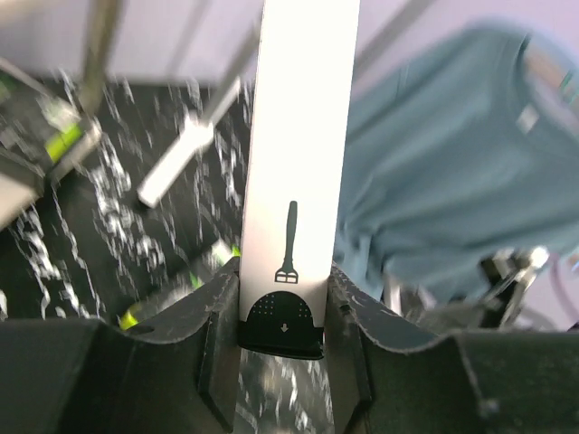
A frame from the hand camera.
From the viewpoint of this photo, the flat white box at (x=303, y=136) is 11.9 cm away.
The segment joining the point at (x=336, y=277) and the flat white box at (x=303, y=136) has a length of 4.9 cm.
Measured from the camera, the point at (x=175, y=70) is 67.5 cm away.
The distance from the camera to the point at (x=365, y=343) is 7.2 cm.
